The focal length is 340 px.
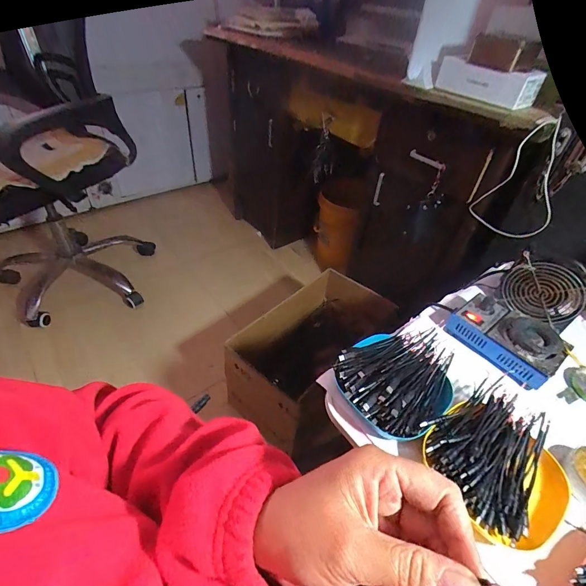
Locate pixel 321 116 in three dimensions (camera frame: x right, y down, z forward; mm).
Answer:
(93, -581, 1116)

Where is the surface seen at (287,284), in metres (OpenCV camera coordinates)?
(-0.020, -0.031, 1.298)

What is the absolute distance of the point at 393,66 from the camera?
3.447 ft

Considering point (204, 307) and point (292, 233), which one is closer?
point (204, 307)

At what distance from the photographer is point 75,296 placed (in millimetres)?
1237

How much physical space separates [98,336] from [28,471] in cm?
130.7

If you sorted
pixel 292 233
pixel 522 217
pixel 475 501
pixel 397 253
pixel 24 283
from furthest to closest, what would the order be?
1. pixel 292 233
2. pixel 24 283
3. pixel 397 253
4. pixel 522 217
5. pixel 475 501

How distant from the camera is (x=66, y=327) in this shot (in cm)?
127.4

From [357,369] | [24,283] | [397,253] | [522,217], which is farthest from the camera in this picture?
[24,283]

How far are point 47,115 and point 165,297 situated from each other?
666 millimetres

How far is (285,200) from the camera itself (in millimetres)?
1522

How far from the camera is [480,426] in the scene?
394mm

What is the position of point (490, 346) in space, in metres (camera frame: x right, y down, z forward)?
(0.298, 0.080, 0.511)

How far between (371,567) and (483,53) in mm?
830

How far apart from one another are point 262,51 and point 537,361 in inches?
50.53

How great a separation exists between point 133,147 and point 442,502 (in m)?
1.136

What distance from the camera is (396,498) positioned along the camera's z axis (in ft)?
0.612

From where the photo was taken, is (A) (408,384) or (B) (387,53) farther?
(B) (387,53)

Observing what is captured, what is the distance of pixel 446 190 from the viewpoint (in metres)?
0.809

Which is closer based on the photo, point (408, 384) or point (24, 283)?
point (408, 384)

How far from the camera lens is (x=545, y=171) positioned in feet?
2.118

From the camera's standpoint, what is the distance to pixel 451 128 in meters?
0.757

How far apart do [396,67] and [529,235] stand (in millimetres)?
703
